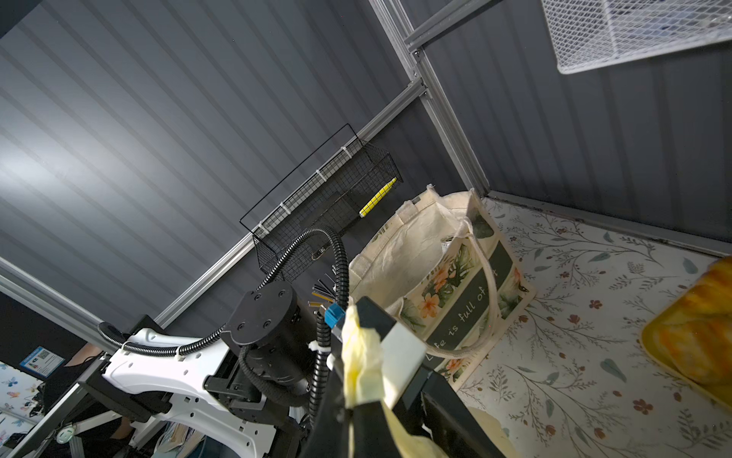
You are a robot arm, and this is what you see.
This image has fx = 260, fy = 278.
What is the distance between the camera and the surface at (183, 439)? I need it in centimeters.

It's roughly 72.0 centimetres from the lens.

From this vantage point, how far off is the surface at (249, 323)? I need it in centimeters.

Estimated at 21.7 centimetres.

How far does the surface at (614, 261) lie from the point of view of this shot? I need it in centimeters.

45.1 centimetres from the camera.

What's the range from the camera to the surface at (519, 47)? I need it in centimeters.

About 45.1 centimetres from the camera.

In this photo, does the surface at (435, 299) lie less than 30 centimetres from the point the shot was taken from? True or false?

false

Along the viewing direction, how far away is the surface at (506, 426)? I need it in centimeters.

The camera is 39.1 centimetres from the surface at (506, 426).

